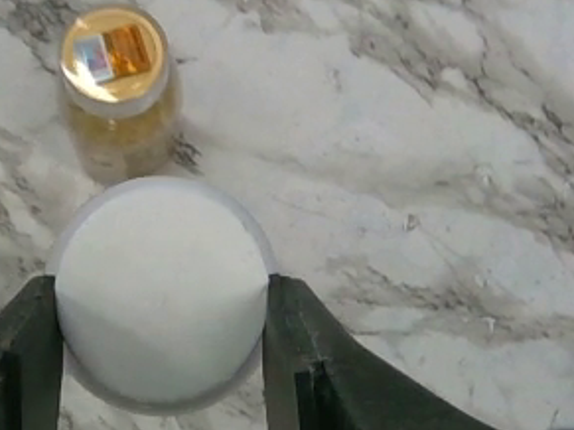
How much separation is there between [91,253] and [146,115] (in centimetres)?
15.4

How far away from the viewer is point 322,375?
0.096 meters

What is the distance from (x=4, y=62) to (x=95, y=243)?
0.256 m

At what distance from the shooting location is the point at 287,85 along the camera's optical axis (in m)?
0.380

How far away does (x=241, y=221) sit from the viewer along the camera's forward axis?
143mm

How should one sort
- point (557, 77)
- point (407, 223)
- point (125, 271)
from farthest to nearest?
point (557, 77) > point (407, 223) > point (125, 271)

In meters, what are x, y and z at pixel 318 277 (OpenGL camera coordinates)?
(0.014, -0.028, -0.361)

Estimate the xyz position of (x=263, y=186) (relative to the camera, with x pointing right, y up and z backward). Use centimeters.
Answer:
(-1.2, 1.4, -36.7)

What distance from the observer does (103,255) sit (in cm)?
13.8

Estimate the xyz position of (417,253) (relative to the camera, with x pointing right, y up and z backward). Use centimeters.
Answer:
(6.0, -1.8, -37.1)

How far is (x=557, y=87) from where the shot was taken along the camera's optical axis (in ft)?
1.322

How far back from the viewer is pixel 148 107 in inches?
11.06

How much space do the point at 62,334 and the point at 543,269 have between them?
0.301m

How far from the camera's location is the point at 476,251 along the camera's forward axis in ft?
1.234

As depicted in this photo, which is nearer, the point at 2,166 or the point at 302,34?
the point at 2,166

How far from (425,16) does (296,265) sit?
0.146m

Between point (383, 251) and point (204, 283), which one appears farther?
point (383, 251)

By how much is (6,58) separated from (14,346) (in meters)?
0.293

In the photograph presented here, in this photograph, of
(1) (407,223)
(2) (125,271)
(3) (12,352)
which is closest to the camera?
(3) (12,352)

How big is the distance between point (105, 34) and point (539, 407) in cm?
25.1

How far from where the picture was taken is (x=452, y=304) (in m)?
0.368

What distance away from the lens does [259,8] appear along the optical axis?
0.387 meters

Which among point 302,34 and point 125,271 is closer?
point 125,271
